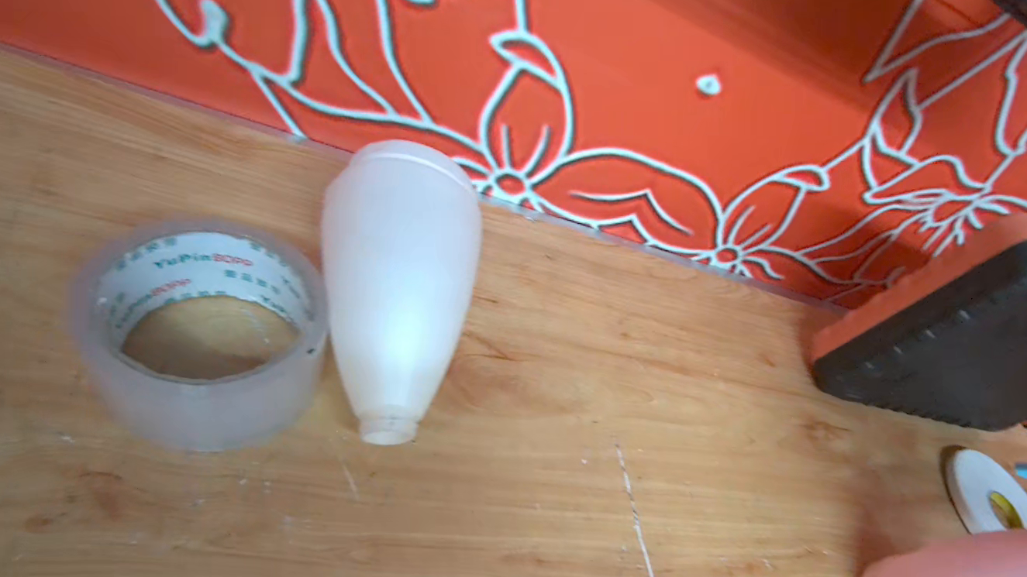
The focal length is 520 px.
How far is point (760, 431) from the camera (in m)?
0.411
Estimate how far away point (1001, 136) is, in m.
0.469
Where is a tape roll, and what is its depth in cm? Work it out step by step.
Location: (183, 259)
Endpoints: (197, 219), (197, 450)
Apparent size = 450 - 219 = 231 px
Actual size ≈ 10.2 cm
Depth = focal length · actual size / apparent size = 520 · 10.2 / 231 = 23.0 cm
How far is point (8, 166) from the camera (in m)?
0.268
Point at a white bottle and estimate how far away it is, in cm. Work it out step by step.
Location: (400, 227)
Endpoints: (401, 141), (401, 442)
Apparent size = 442 - 141 = 301 px
Actual size ≈ 14.7 cm
Depth = focal length · actual size / apparent size = 520 · 14.7 / 301 = 25.4 cm
